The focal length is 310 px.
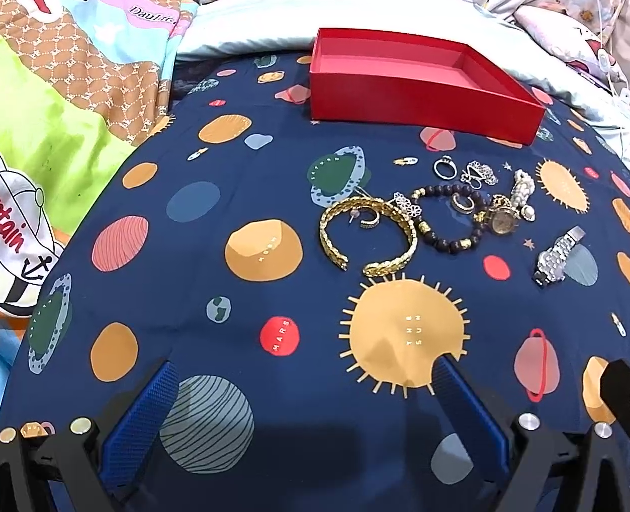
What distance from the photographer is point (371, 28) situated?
1.409 ft

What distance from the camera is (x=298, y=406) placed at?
0.418 ft

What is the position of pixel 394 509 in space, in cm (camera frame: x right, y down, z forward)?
(3.6, 10.8, 9.7)

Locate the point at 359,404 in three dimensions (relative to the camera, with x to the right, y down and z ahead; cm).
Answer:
(2.1, 6.7, 12.8)

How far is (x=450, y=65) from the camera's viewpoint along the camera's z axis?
1.312ft

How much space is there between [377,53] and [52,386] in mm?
549

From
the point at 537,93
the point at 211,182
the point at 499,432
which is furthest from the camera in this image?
the point at 537,93

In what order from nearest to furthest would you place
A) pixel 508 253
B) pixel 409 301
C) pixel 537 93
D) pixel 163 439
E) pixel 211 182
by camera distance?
pixel 163 439
pixel 409 301
pixel 508 253
pixel 211 182
pixel 537 93

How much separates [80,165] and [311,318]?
0.310m

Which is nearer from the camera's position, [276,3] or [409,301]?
[409,301]

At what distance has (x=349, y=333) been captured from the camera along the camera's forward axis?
150 mm

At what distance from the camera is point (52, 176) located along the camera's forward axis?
227 mm

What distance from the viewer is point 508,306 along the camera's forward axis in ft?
0.512

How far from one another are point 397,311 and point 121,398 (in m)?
0.132

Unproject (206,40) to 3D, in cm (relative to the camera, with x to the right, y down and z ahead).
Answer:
(-17.6, -36.5, 40.4)

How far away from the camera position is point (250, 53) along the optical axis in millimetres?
442

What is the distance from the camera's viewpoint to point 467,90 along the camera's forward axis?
228 millimetres

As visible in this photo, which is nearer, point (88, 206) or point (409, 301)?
point (409, 301)

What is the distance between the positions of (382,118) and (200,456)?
0.961 feet

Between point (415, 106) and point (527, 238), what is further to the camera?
point (415, 106)

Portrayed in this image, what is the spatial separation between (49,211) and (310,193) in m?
0.269

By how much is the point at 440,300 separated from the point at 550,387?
3.42 inches

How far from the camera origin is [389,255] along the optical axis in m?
0.179
